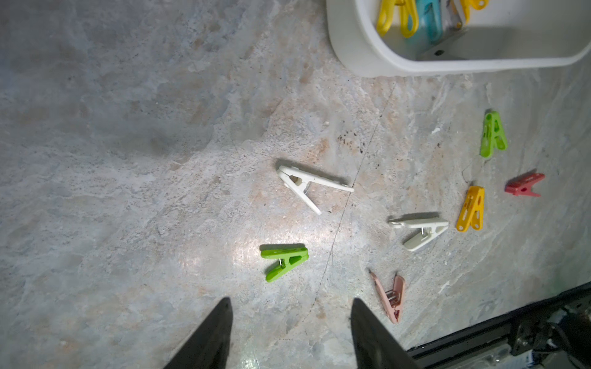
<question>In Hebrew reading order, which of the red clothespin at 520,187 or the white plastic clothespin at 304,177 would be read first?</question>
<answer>The red clothespin</answer>
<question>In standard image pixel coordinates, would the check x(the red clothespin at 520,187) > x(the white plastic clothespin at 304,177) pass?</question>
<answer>Yes</answer>
